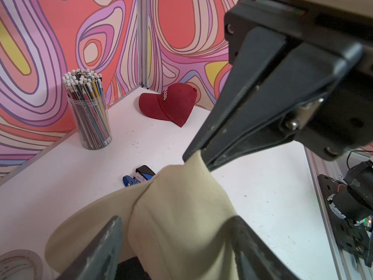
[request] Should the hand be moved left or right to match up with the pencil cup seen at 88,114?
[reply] left
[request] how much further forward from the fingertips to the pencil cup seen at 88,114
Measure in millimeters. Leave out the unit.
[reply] 316
